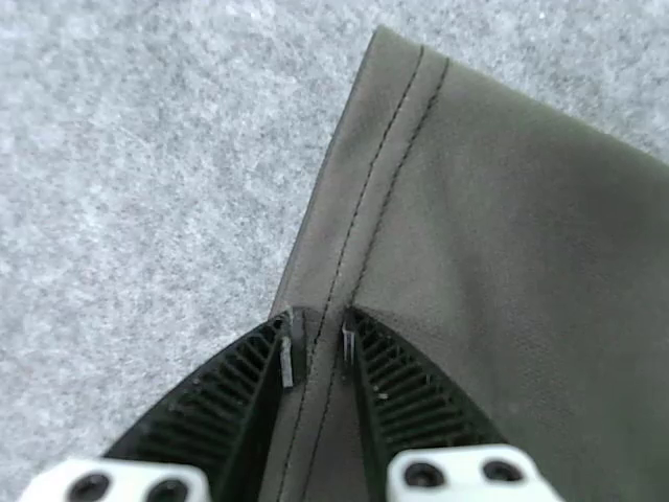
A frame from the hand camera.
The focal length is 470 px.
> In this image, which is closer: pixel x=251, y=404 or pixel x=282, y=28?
pixel x=251, y=404
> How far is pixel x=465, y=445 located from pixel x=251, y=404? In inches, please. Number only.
1.5
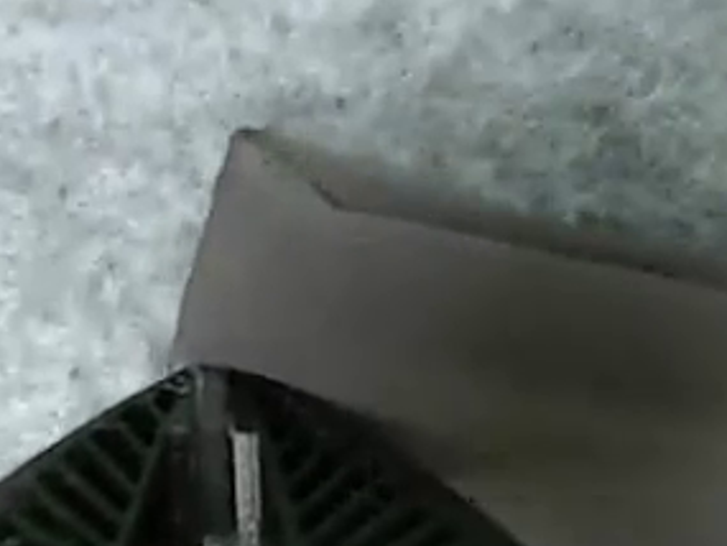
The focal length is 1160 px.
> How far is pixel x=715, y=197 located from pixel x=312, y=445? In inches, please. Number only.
1.8
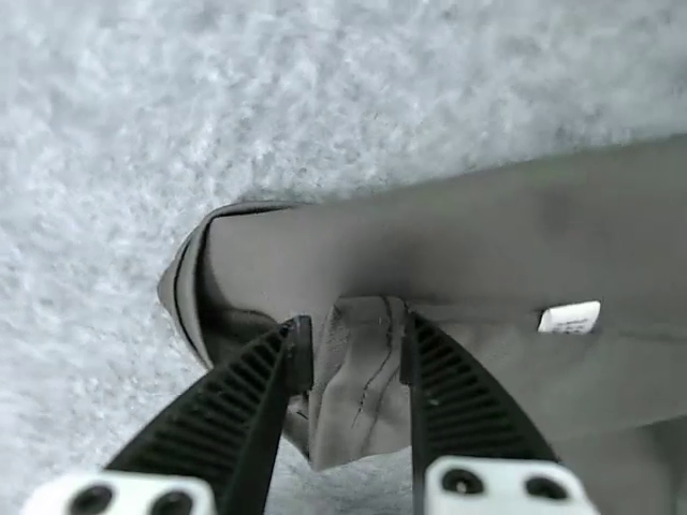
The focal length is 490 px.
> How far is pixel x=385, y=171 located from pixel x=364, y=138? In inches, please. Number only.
0.5
